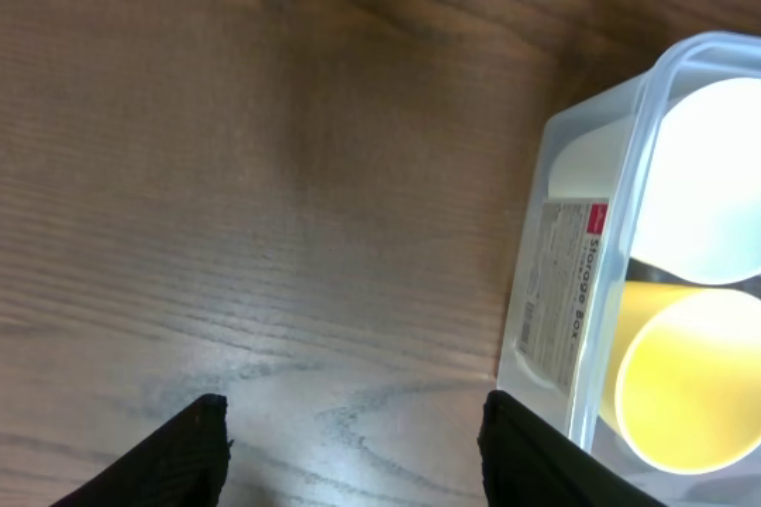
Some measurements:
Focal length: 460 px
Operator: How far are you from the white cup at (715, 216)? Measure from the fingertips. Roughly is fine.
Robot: ~0.18 metres
